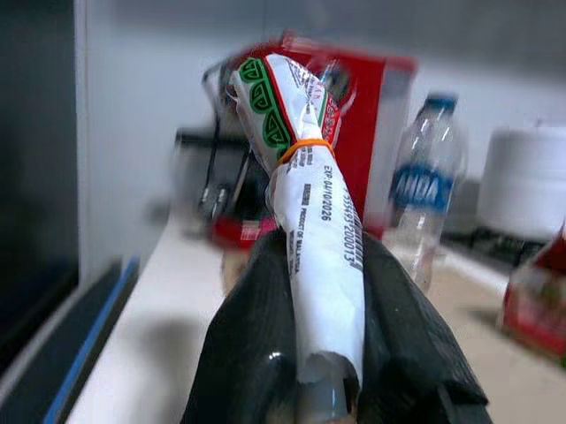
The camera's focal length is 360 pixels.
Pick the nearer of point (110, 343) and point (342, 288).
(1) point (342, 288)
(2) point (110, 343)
1
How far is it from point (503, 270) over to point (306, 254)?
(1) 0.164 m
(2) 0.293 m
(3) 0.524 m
3
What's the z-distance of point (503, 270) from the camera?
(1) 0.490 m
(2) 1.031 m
1
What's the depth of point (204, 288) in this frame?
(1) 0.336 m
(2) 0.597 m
1
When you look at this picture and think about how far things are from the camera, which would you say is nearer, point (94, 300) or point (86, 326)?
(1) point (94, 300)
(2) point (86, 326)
2
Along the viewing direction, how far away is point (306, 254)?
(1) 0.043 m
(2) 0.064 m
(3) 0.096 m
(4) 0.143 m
2
